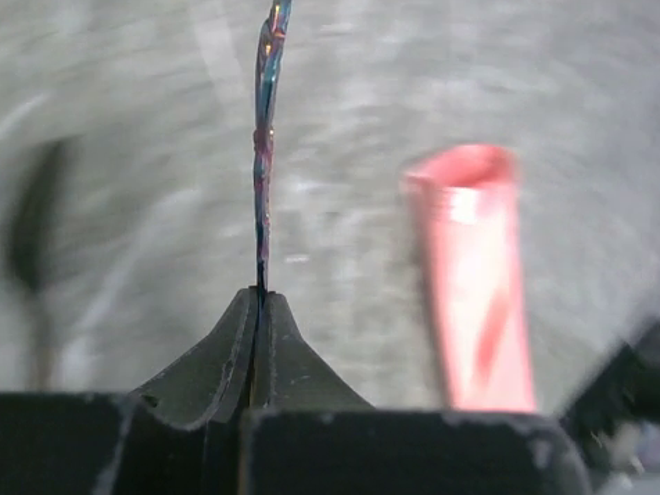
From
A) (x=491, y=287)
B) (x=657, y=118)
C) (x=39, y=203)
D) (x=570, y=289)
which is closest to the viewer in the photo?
(x=39, y=203)

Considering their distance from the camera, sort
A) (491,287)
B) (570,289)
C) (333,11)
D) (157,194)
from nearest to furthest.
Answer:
1. (157,194)
2. (333,11)
3. (491,287)
4. (570,289)

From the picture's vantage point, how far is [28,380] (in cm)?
20.8

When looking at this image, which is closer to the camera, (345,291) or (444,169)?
(345,291)

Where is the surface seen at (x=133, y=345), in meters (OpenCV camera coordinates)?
(-0.088, 0.044, 0.236)

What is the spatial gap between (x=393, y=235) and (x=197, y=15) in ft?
0.56

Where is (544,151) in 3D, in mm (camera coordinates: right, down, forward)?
(174, -78, 455)

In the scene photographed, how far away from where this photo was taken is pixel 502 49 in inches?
16.03

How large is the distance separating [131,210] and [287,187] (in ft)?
0.28

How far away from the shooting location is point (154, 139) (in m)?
0.23

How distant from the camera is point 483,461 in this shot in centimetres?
3.3

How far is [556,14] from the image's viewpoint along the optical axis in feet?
1.49

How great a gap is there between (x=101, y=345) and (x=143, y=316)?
2.2cm

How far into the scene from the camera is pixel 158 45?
233mm

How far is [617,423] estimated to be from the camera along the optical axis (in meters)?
0.57

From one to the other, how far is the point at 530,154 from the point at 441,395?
20.3 centimetres

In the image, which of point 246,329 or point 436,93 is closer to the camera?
point 246,329

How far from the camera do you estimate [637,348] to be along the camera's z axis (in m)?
0.60

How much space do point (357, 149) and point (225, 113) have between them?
0.292ft

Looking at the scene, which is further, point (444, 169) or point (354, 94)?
point (444, 169)

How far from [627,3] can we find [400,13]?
333mm

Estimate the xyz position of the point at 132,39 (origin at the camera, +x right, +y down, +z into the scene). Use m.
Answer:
(-0.085, -0.089, 0.225)

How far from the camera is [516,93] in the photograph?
42.3 centimetres
